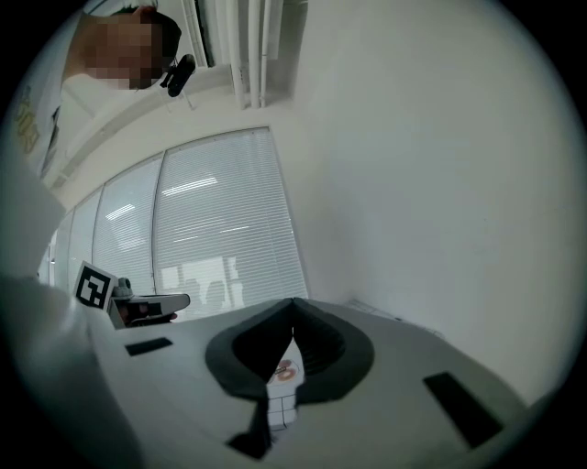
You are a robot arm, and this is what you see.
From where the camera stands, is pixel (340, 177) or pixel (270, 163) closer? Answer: pixel (340, 177)
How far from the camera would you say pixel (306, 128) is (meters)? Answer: 1.029
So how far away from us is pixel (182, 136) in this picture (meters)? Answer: 0.992
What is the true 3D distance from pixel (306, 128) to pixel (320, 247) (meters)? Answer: 1.012
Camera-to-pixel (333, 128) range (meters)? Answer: 0.681
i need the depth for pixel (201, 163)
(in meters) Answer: 0.963
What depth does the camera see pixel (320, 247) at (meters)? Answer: 0.888
